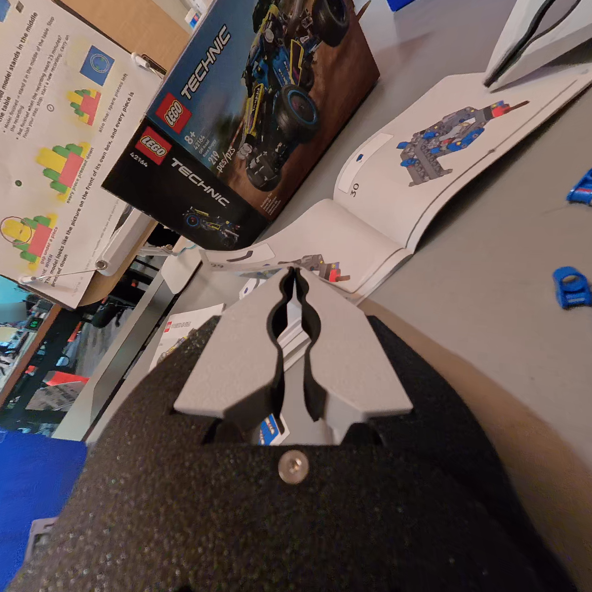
The scene depth at the grey table at (480, 336) is 11.5 cm.
Judging by eye, the open instruction booklet at (416, 179) is 15.9 cm from the camera.
In camera coordinates, pixel (581, 561) has a depth of 7.5 cm.
The estimated depth of pixel (160, 376) from the camera is 7.3 cm.
